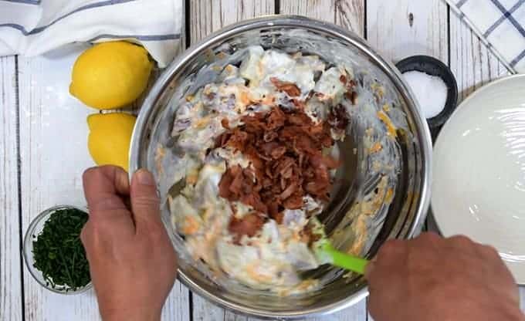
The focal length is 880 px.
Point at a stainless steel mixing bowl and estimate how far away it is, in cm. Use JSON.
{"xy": [408, 175], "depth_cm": 88.8}
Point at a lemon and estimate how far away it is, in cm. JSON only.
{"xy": [110, 75], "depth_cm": 89.2}
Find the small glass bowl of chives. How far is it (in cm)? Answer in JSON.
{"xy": [58, 250], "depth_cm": 92.7}
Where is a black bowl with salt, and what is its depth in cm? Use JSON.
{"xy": [431, 88], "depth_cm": 94.6}
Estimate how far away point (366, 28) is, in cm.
97.2
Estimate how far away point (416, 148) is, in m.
0.865
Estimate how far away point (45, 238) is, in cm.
93.2
